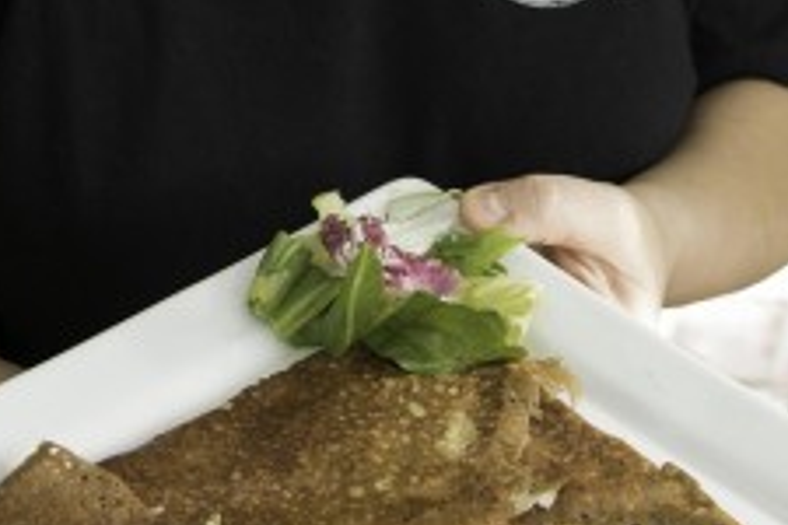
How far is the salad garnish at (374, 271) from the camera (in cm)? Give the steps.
Edge pixels: (259, 258), (533, 304)
Physical size ≈ 19.4 cm
Size in the image = sqrt((533 - 259)^2 + (304 - 258)^2) = 278 px
Focal length ≈ 2260 px
Depth = focal length * physical size / size in the image = 2260 * 19.4 / 278 = 157.7 cm
